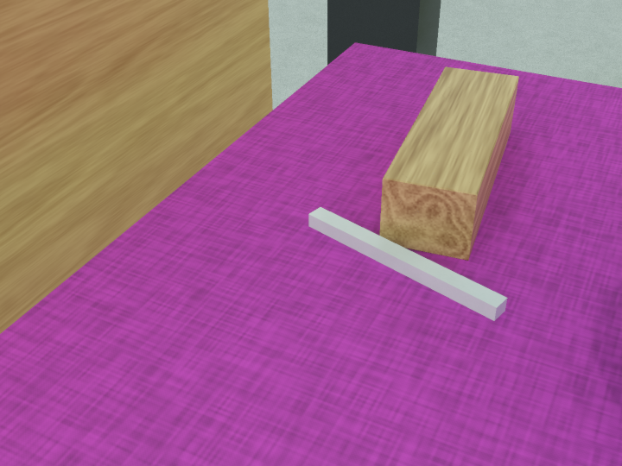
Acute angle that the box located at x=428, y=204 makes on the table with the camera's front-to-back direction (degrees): 21
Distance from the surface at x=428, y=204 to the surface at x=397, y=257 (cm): 3.7
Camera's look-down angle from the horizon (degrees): 35
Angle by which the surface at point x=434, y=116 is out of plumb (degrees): 90
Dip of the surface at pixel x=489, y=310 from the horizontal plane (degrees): 89
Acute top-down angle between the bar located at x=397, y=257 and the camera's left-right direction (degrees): 42
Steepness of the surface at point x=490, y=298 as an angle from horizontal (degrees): 1
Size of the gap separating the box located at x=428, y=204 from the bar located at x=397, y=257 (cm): 0.4
